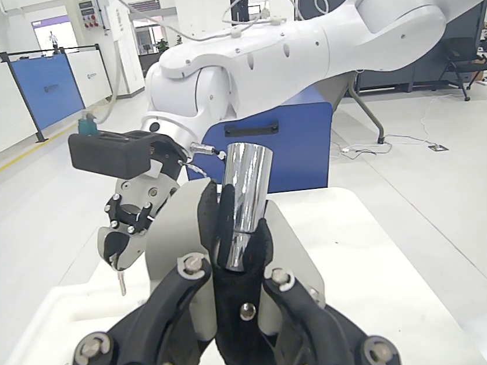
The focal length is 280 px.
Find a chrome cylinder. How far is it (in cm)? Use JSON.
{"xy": [249, 162], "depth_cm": 12.0}
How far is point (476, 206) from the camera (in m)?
1.635
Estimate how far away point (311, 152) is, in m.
0.748
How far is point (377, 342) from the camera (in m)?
0.074
